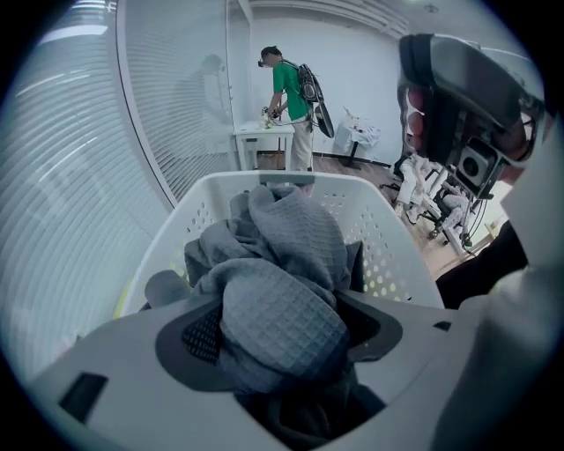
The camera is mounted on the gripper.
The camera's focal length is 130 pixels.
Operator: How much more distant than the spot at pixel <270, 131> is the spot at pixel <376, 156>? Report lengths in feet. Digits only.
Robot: 4.1
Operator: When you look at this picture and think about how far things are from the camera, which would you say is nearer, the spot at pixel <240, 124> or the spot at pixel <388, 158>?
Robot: spot at pixel <240, 124>
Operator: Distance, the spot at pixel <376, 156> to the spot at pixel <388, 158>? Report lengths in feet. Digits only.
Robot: 1.1
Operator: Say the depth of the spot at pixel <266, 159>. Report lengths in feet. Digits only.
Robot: 7.6
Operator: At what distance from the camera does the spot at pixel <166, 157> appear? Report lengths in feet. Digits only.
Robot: 1.5
